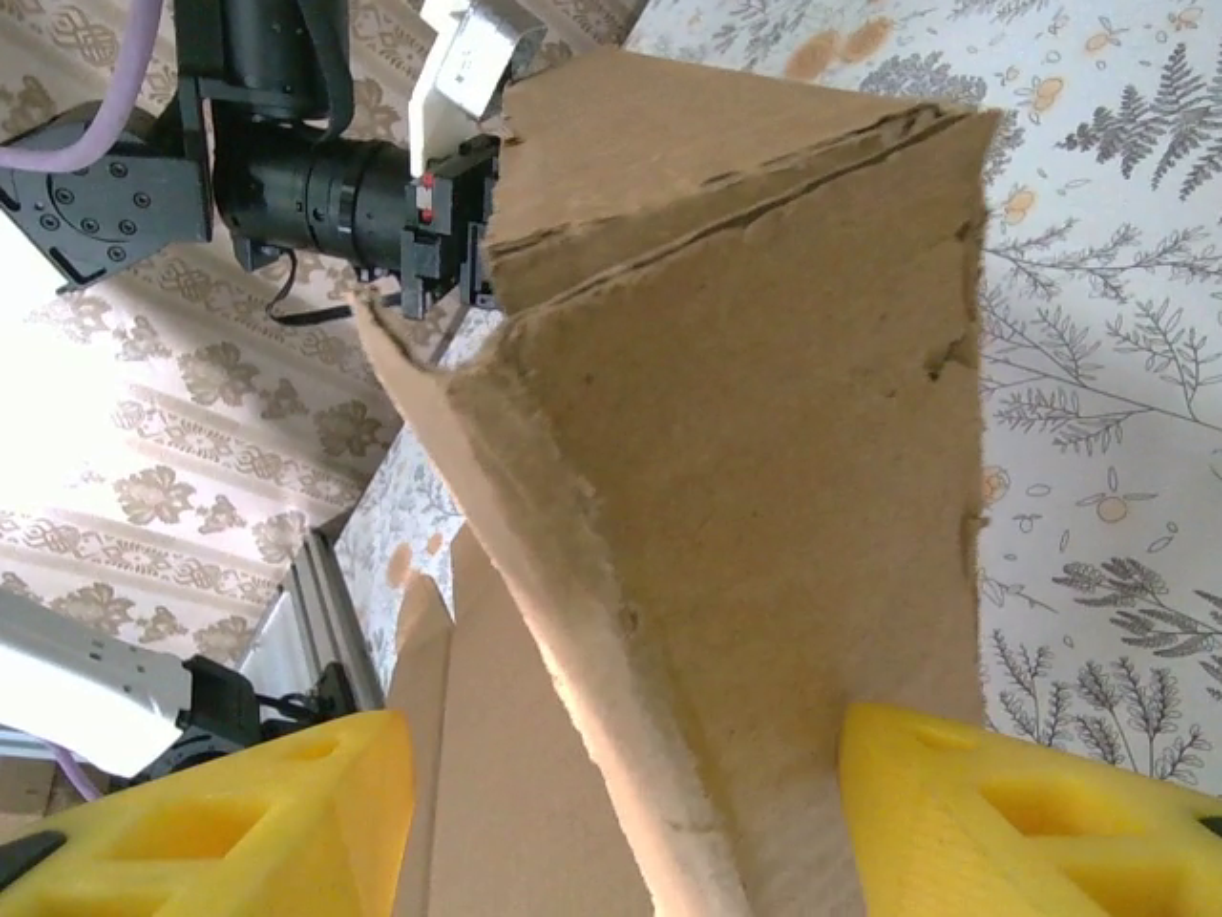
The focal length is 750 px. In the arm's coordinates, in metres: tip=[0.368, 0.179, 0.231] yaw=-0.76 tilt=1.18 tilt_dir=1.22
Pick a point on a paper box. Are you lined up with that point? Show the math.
Paper box: pixel (795, 268)
Spot straight below the gripper: (1117, 848)
Offset right in the picture ≈ 0.044 m (measured parallel to the ground, though from here the point appears left of the landing spot)
Offset up in the picture ≈ 0.035 m
Picture right, in the arm's axes = (cos(yaw), sin(yaw)) = (cos(-0.76), sin(-0.76)) = (0.725, -0.689)
Picture up, in the arm's axes = (-sin(yaw), cos(yaw)) = (0.689, 0.725)
Move = offset right × picture right + offset up × picture up = 0.044 × (0.725, -0.689) + 0.035 × (0.689, 0.725) = (0.056, -0.005) m
New position = tip + move = (0.368, 0.179) + (0.056, -0.005) = (0.424, 0.174) m
Distance to move = √(0.056² + (-0.005)²) = 0.056 m
Lined up (within 0.02 m)? 0.056 ≥ 0.02, so no
